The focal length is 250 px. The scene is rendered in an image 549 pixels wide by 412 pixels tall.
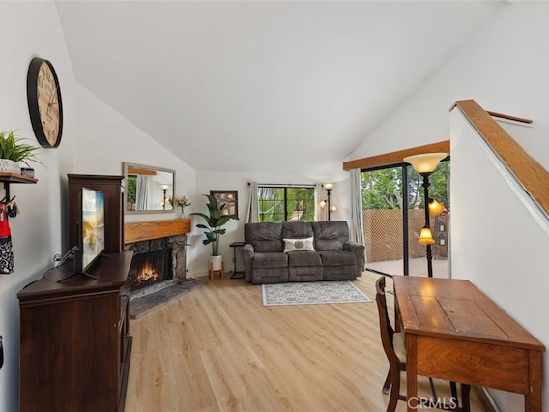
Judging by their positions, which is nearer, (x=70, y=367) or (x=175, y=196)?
(x=70, y=367)

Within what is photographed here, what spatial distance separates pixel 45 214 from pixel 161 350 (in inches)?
59.1

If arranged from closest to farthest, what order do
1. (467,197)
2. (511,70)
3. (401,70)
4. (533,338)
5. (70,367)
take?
(533,338)
(70,367)
(467,197)
(511,70)
(401,70)

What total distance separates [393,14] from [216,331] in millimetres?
3983

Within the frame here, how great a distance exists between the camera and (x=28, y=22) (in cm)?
163

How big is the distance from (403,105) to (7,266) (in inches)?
196

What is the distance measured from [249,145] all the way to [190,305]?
2.70 m

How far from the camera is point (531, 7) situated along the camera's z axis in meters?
2.64

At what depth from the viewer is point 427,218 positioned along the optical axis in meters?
2.09

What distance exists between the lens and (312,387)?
1804 mm

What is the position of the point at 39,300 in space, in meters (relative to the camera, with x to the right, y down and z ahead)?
(-1.19, 0.48, 1.27)

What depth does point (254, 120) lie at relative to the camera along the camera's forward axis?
378 cm

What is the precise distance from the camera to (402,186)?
439cm

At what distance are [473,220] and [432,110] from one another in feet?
9.05

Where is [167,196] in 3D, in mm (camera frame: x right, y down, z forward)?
(-1814, -158, 4222)

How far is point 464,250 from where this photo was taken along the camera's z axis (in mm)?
1792

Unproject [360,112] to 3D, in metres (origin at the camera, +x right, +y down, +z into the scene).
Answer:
(1.43, -1.56, 4.08)

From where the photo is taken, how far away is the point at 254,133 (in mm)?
4078

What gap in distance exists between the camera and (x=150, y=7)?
217cm

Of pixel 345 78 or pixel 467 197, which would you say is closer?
pixel 467 197

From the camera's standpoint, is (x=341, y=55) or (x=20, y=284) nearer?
(x=20, y=284)

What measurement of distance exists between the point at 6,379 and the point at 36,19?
2.25 m

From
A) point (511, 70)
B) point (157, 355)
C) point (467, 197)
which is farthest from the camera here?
point (511, 70)
